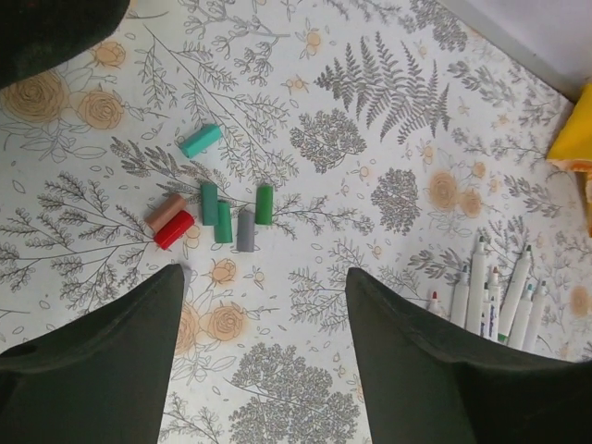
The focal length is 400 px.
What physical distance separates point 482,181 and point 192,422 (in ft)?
1.20

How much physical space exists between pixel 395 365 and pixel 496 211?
0.40m

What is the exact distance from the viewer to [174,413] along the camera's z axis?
280mm

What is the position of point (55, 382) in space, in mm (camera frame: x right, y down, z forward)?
(-37, 24, 58)

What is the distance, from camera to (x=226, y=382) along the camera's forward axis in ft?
0.98

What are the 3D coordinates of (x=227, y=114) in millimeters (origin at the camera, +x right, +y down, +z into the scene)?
(-53, -83, 304)

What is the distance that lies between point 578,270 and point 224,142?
47.1cm

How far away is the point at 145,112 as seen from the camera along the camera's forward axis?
0.906 ft

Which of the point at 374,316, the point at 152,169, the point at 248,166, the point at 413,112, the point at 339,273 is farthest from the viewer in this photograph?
the point at 413,112

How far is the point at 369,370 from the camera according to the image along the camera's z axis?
11.9cm

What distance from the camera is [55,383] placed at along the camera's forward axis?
58 millimetres

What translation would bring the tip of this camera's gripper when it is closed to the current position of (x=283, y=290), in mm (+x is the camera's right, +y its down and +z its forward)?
(0, 36, 174)

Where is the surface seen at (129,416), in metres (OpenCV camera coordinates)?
(-0.039, 0.046, 0.090)

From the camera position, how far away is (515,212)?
17.98 inches

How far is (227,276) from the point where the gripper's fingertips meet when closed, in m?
0.16

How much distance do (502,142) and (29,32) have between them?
445mm

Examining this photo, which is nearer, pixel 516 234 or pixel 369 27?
pixel 369 27

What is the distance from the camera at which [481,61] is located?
1.432 feet

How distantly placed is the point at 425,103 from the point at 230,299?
0.879ft

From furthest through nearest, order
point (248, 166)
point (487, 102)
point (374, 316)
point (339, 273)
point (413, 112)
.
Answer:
point (487, 102)
point (413, 112)
point (339, 273)
point (248, 166)
point (374, 316)

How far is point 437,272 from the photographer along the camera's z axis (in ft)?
1.32

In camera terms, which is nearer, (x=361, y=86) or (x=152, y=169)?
(x=152, y=169)

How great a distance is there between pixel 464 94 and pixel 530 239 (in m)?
0.18

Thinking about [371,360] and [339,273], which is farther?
[339,273]

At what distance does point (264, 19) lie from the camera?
12.61 inches

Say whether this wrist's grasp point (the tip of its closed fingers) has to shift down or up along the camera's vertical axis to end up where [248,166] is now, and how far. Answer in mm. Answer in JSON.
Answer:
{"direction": "up", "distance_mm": 64}

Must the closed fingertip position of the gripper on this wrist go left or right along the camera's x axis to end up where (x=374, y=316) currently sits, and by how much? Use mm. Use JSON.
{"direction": "right", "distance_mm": 32}
